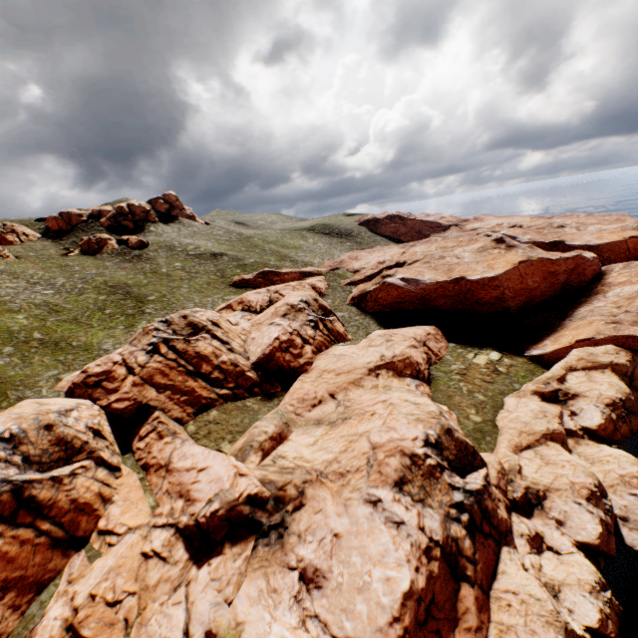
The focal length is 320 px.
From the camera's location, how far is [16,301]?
44562 mm

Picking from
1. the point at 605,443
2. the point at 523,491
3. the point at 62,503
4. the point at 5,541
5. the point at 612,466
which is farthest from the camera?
the point at 605,443

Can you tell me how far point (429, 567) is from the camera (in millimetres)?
16672

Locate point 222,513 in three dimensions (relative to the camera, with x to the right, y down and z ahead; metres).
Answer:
(-6.21, 12.58, 20.59)

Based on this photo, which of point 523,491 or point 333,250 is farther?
point 333,250

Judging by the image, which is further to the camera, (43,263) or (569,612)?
(43,263)

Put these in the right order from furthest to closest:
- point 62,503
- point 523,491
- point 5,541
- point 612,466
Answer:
point 612,466
point 523,491
point 62,503
point 5,541

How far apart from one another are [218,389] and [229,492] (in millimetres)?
12396

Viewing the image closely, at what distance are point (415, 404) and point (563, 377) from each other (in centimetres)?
1966

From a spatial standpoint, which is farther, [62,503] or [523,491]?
[523,491]

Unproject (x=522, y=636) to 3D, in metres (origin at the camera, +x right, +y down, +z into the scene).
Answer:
(9.94, 15.47, 15.55)

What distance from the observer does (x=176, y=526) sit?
824 inches

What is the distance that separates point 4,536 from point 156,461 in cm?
904

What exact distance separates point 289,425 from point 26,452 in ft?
60.3

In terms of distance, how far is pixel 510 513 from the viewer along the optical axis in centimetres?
2259

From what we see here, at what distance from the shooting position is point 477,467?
22.8 m

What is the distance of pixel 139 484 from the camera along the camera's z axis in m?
24.4

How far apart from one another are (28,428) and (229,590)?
1713 cm

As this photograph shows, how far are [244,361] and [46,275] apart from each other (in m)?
43.4

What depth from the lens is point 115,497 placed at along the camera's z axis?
22.8 metres

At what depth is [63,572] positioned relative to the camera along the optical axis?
19172 mm

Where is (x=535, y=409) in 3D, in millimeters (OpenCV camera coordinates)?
(20561, 8555, 30250)

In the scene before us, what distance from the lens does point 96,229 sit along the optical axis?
227 feet
